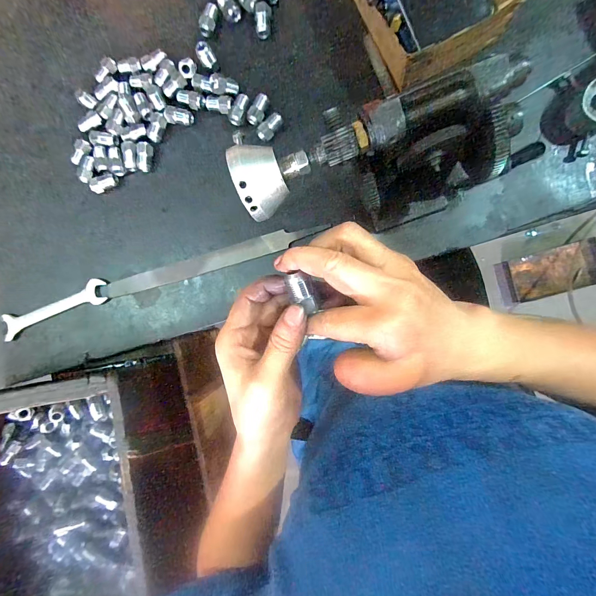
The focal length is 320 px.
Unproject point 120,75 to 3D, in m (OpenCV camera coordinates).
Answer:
(-0.231, -0.289, 0.414)

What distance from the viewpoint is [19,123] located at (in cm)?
45.8

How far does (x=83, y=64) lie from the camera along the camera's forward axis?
0.441 m

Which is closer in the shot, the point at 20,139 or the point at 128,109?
the point at 128,109

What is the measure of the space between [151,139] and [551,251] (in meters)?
0.992

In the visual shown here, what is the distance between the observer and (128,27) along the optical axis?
0.431 metres

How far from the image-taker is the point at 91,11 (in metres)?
0.435

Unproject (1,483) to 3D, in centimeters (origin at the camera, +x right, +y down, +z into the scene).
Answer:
(-38.6, 24.1, 41.6)

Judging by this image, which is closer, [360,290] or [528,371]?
[360,290]

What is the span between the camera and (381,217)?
0.368 m

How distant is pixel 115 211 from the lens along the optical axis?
16.87 inches

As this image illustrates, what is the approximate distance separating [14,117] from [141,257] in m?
0.290

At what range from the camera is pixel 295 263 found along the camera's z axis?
20.5cm

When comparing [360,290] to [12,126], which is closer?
[360,290]

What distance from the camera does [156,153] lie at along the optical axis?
1.343 feet

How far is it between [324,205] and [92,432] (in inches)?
15.72

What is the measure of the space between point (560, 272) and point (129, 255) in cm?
102.9

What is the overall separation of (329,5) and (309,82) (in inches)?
3.17

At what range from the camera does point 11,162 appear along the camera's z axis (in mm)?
455

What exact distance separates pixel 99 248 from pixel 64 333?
0.131m

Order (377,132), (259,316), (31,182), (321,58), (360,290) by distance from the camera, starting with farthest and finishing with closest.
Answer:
1. (31,182)
2. (321,58)
3. (259,316)
4. (377,132)
5. (360,290)

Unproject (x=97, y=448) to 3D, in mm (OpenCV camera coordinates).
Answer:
(-254, 191, 404)

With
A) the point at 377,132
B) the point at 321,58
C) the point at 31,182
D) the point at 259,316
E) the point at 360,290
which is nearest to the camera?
the point at 360,290
